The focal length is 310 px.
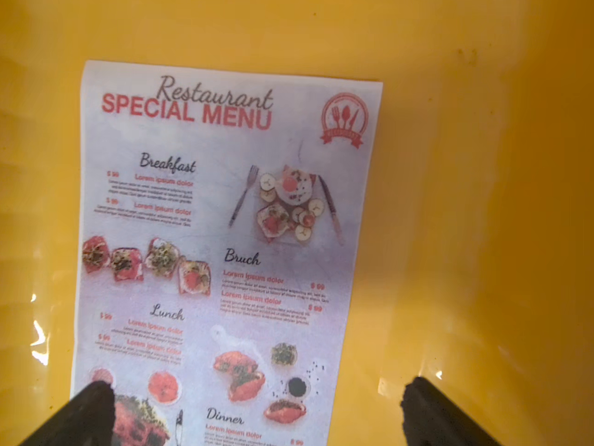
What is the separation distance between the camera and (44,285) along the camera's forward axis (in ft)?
0.487

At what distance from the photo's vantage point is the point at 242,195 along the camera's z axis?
14.6 centimetres

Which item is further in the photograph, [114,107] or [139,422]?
[139,422]

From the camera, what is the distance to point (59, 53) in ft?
0.439

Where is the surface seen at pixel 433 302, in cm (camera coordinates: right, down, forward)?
(6.3, 3.5, 15.5)

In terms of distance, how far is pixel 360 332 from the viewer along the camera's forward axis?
15.7 centimetres

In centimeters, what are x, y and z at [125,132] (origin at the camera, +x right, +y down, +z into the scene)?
(-8.3, -4.1, 14.0)

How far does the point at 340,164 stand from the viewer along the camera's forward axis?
14.6cm

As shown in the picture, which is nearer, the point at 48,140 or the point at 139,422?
the point at 48,140

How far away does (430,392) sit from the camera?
0.084 m

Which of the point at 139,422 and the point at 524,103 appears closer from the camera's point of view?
the point at 524,103

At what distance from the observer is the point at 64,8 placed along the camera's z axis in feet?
0.433

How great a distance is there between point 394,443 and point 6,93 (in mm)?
242

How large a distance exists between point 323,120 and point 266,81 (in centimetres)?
3.1

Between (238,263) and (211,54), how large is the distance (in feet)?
0.299

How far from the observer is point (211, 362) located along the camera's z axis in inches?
6.12

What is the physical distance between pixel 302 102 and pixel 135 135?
80 mm

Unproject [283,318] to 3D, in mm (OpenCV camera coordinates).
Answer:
(-7, 44, 154)

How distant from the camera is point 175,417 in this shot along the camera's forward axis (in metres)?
0.159

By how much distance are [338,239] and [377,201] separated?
0.079 feet

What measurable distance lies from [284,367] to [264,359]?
0.011 meters
